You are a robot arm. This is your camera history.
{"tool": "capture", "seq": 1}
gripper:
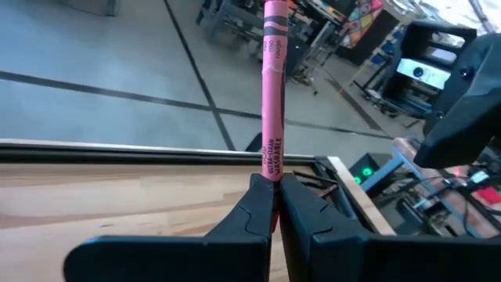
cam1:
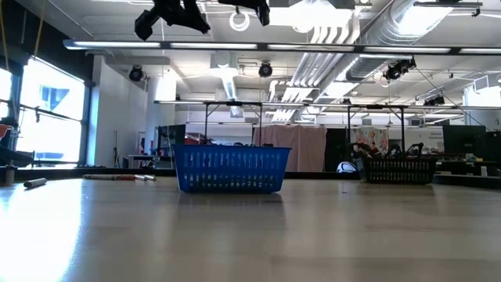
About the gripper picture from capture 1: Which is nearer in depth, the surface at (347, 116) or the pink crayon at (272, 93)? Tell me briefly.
The pink crayon at (272, 93) is closest.
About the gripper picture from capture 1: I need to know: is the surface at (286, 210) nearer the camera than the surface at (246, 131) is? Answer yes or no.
Yes.
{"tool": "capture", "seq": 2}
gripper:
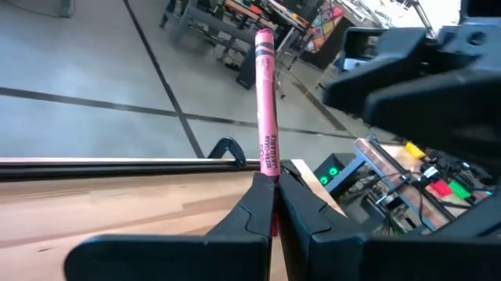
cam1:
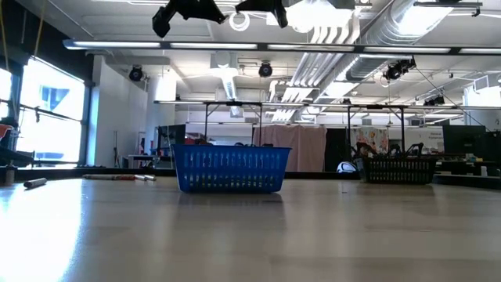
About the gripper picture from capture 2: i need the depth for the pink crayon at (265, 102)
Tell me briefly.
I'd estimate 0.1 m.
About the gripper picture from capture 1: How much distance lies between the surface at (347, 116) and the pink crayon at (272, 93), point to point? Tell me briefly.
roughly 4.6 m
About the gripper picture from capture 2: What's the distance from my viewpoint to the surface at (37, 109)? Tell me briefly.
The depth is 1.5 m.
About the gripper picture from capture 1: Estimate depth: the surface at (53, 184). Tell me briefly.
0.3 m or so.
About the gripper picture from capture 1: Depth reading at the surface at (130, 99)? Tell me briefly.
About 1.8 m from the camera.
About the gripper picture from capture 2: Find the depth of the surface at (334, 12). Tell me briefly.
I'd estimate 4.7 m.
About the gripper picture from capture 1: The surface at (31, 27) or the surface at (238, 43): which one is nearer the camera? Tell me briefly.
Closer: the surface at (31, 27)
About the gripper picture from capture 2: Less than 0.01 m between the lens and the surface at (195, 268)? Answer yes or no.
No.
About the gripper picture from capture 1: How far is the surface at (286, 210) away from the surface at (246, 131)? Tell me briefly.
That's roughly 2.3 m.
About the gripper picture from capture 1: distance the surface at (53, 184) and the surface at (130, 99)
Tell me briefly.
That's roughly 1.7 m.
